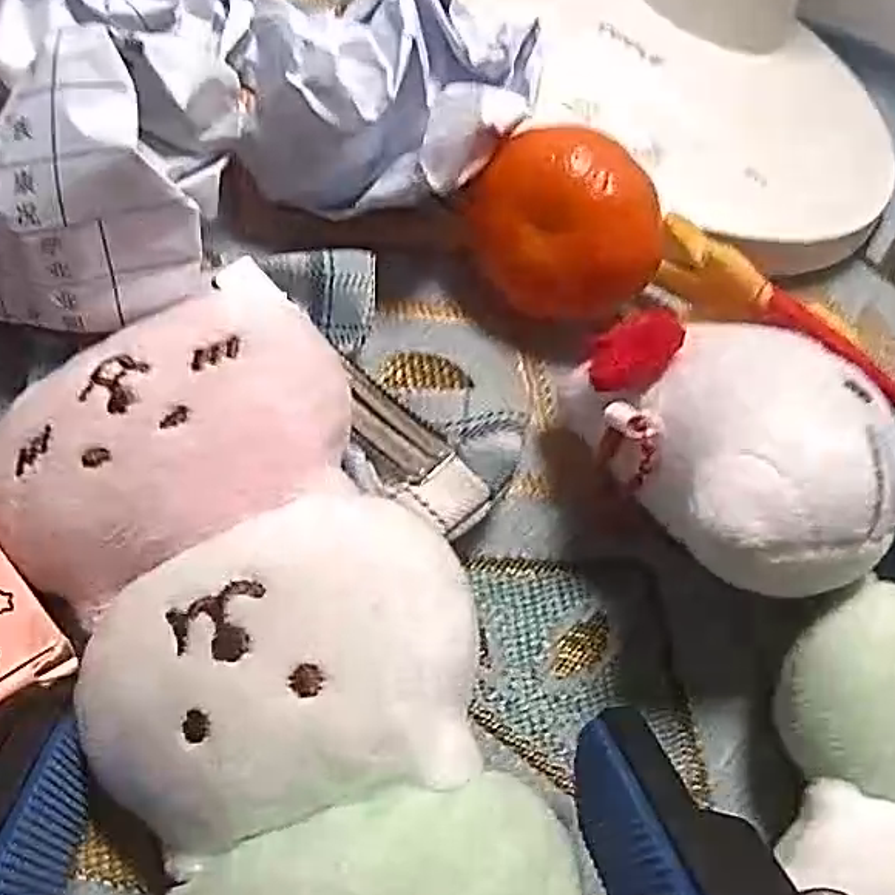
So in this shot, is the white plush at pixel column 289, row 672 right or left of the white desk lamp?
Left.
To drag the white plush across to the white desk lamp, does it go up or down in the image?
Up.
Does the white plush have a width below 0.73 inches? (yes/no)
No.
Is the white desk lamp a place that the white plush reaches by moving closer to the camera or farther from the camera?
Farther.
